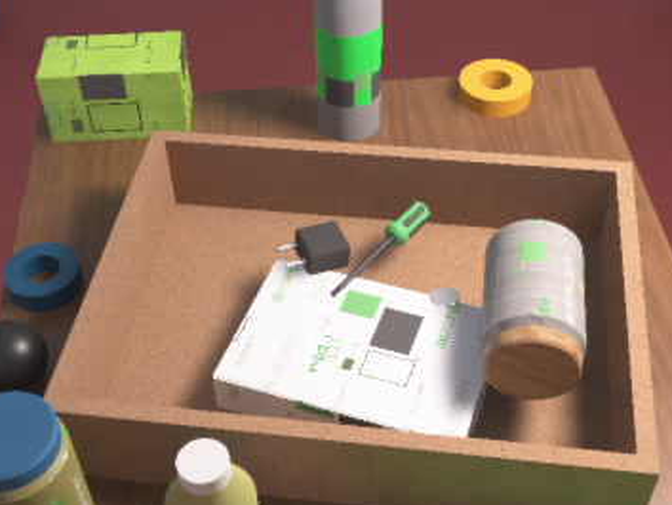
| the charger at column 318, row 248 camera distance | 790 millimeters. |
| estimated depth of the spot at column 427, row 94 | 1035 millimeters. |
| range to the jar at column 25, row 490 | 575 millimeters. |
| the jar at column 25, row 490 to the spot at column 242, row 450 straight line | 150 millimeters. |
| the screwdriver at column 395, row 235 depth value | 827 millimeters. |
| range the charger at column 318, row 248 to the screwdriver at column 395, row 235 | 72 millimeters. |
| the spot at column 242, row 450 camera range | 670 millimeters. |
